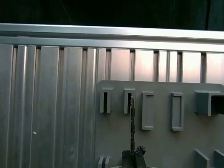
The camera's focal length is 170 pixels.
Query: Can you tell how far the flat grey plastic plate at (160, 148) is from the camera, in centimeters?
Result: around 26.9 cm
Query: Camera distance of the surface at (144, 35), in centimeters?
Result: around 28.0 cm
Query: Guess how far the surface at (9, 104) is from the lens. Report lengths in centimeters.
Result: around 29.0 cm
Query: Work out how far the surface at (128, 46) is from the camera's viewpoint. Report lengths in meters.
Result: around 0.282 m
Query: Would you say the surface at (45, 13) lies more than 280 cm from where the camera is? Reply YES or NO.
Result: NO
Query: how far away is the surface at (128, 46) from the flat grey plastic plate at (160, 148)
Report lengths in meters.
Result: around 0.174 m
